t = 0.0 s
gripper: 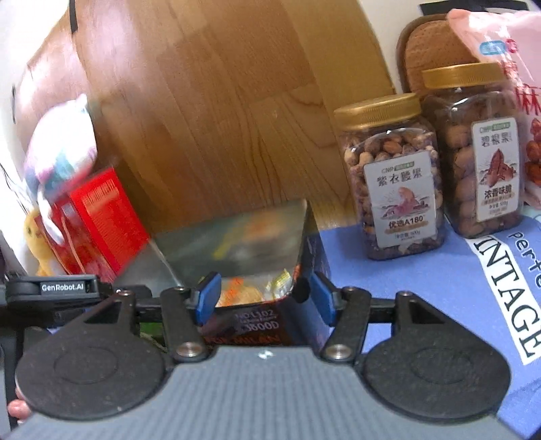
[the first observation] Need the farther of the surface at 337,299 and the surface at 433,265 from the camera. It's the surface at 433,265.
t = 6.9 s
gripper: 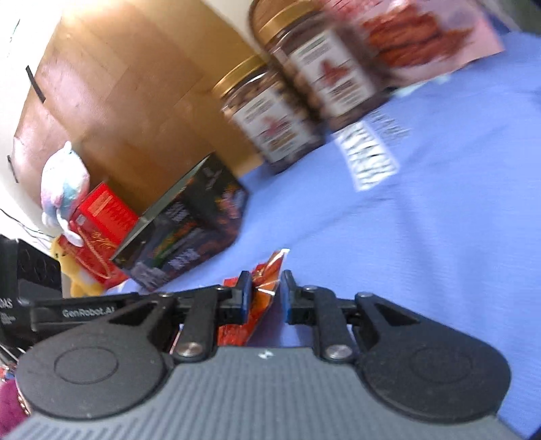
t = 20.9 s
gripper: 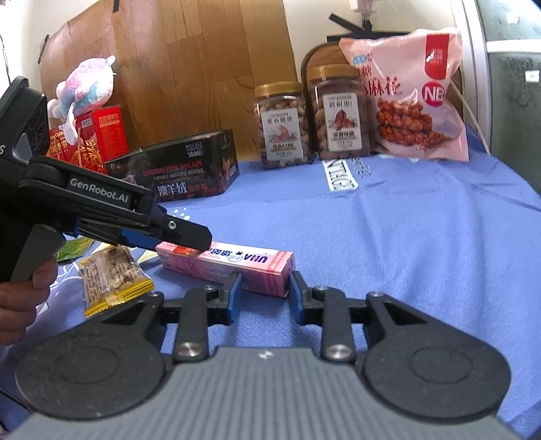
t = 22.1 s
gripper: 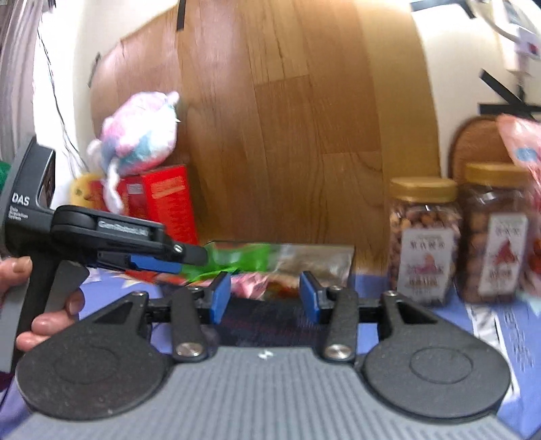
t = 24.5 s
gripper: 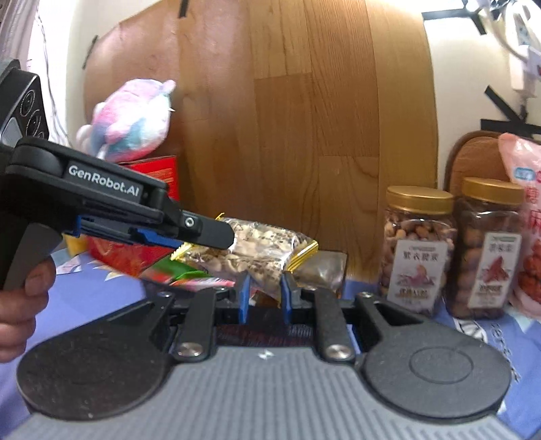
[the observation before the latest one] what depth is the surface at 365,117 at About 32.6 cm.
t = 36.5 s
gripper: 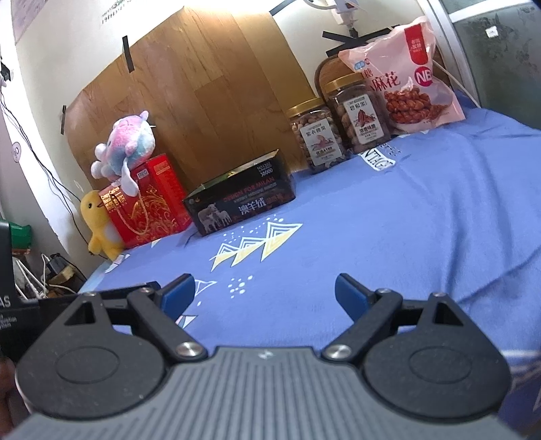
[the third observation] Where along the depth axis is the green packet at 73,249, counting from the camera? That's 25.9 cm.
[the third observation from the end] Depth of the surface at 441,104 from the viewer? 27.4 cm from the camera.
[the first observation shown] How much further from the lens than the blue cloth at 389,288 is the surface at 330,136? 12.0 cm behind.
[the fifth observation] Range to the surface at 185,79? Maybe 37.9 cm.
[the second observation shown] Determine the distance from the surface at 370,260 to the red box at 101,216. It comes to 50.7 cm.
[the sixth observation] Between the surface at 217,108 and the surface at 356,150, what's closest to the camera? The surface at 356,150 is closer.
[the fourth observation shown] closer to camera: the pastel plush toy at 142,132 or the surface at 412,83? It's the surface at 412,83.
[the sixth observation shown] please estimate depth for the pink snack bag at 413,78 The depth is 38.0 cm.
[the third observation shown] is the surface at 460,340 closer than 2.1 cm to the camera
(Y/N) N.
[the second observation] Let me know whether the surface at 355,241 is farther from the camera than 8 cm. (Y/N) Y.
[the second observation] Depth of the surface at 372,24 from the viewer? The camera is 20.7 cm from the surface at 372,24.
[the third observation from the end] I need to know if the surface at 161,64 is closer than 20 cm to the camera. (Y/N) N.
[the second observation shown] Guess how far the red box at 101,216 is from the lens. 44.7 cm, roughly.
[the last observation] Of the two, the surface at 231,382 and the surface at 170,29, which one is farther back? The farther one is the surface at 170,29.
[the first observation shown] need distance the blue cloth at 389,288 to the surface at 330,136 Straight line: 20.7 cm.
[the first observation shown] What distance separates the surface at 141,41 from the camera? 27.0 cm from the camera.
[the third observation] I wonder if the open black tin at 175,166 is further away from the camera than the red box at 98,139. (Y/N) N.
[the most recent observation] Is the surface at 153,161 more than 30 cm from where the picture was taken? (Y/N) Y.
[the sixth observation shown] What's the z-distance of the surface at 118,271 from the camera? I'd say 53.4 cm.
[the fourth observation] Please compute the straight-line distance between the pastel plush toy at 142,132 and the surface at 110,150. I get 6.8 cm.
